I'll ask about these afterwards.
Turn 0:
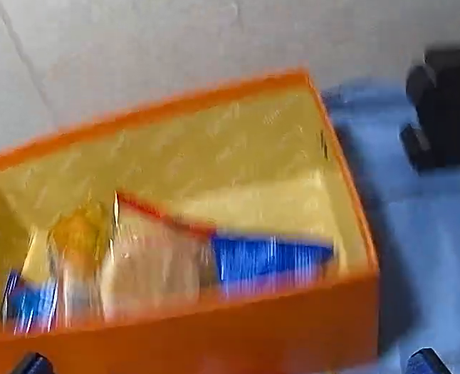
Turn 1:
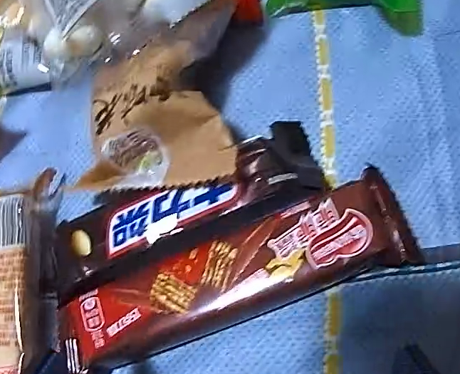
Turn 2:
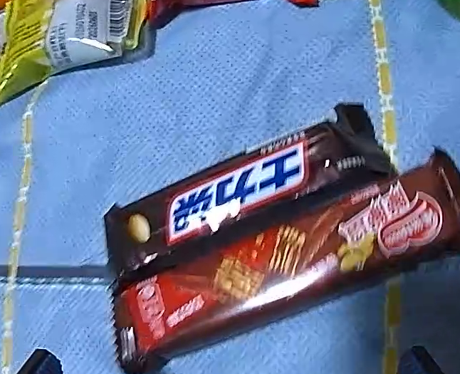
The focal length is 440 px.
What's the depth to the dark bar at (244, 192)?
0.135 metres

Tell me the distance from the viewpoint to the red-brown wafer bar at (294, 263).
0.128 metres

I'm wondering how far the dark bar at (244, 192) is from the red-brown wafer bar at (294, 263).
0.026 metres

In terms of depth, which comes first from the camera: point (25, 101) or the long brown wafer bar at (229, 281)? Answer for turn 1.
the long brown wafer bar at (229, 281)

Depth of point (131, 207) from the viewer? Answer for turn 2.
0.147 metres

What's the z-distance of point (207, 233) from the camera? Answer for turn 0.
0.344 metres

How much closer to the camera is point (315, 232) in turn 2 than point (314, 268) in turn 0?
0.182 metres

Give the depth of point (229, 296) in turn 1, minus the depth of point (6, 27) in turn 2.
-0.091 metres

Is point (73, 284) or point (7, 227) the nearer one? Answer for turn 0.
point (73, 284)

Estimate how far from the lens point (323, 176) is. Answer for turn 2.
0.131 metres

